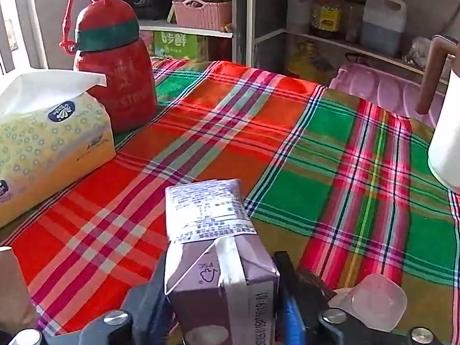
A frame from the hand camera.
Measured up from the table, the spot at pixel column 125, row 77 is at 2.1 in.
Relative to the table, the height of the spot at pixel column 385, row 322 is 1.6 in.
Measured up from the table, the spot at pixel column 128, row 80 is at 1.9 in.
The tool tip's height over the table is 1.3 in.
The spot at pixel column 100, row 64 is 2.7 in above the table.
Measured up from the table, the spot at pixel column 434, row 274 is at 0.0 in.
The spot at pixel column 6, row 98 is 3.0 in above the table.
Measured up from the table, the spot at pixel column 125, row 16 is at 4.2 in.
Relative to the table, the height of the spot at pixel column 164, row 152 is 0.0 in.
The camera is 5.9 in above the table.
